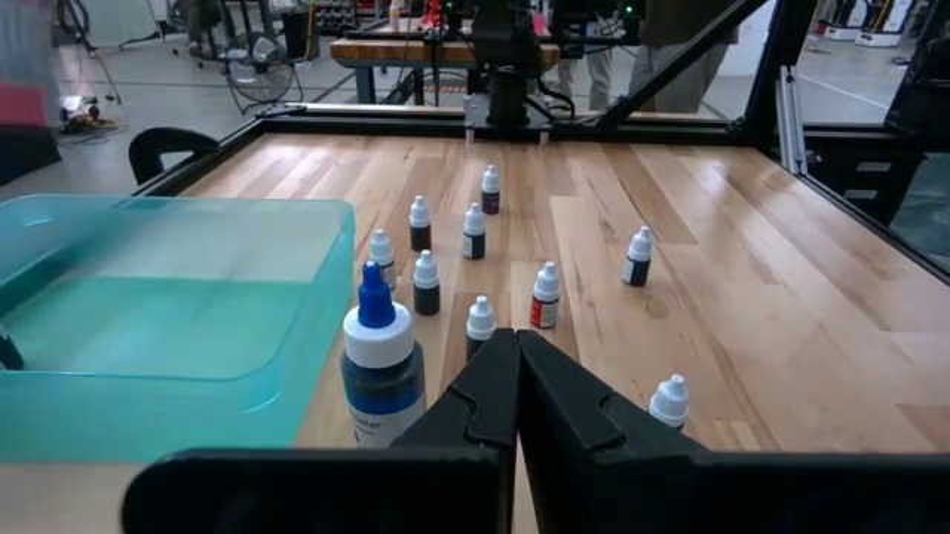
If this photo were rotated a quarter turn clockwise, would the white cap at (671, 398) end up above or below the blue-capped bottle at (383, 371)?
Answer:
Below
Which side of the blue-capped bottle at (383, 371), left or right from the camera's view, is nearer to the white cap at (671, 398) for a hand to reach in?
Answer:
Right
